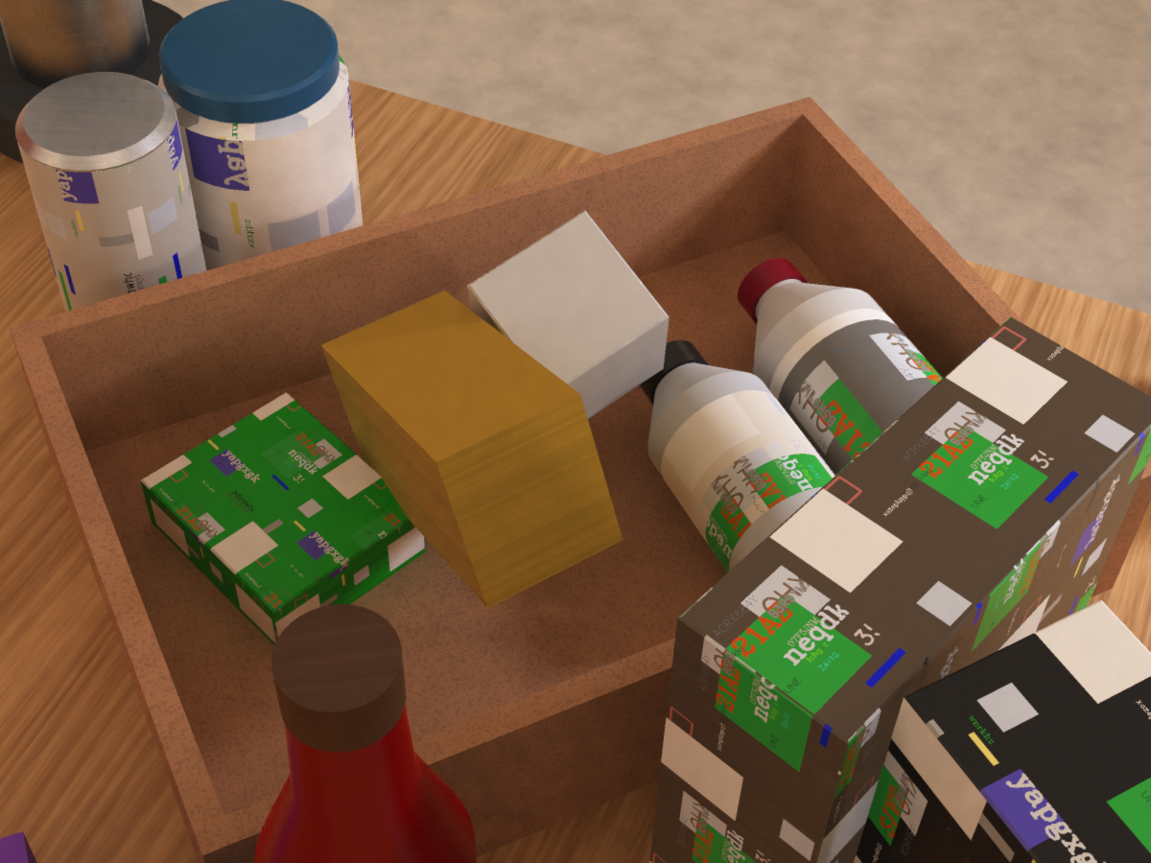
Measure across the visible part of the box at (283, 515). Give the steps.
Actual span ≈ 7.9 cm
Edge pixels: (202, 572), (363, 460)
Span in the image = √((363 - 202)² + (572 - 460)²) = 196 px
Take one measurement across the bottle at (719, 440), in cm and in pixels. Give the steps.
Actual span ≈ 5.7 cm
Edge pixels: (666, 482), (775, 397)
Span in the image = √((775 - 666)² + (482 - 397)²) = 138 px
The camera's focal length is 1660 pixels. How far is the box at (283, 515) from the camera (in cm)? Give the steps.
Distance from the camera = focal length · actual span / span in the image = 1660 · 7.9 / 196 = 66.9 cm
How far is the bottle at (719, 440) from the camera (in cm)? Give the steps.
Distance from the camera = focal length · actual span / span in the image = 1660 · 5.7 / 138 = 68.6 cm
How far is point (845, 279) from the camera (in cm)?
79.4
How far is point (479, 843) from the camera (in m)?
0.595
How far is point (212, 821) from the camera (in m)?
0.526
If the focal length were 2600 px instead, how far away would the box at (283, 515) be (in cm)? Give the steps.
Distance from the camera = focal length · actual span / span in the image = 2600 · 7.9 / 196 = 104.8 cm
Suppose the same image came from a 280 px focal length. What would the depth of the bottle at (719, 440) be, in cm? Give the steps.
Distance from the camera = focal length · actual span / span in the image = 280 · 5.7 / 138 = 11.6 cm
